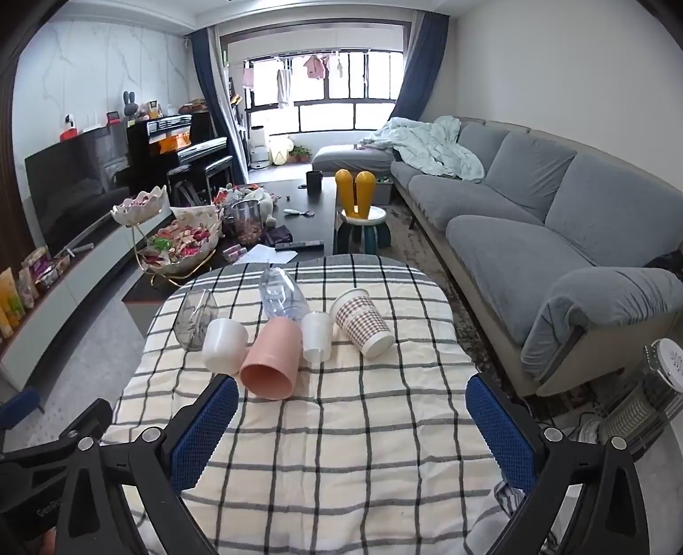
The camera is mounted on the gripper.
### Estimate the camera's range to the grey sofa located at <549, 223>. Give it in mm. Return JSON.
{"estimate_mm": 1101}

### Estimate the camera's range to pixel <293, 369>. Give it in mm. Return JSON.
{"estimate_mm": 332}

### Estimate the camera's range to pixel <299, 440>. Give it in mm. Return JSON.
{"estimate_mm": 289}

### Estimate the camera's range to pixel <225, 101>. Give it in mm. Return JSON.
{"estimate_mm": 2741}

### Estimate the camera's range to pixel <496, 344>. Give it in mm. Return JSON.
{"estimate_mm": 788}

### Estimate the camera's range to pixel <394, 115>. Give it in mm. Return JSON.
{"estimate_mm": 2883}

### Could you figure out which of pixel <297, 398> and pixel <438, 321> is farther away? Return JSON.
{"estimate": "pixel <438, 321>"}

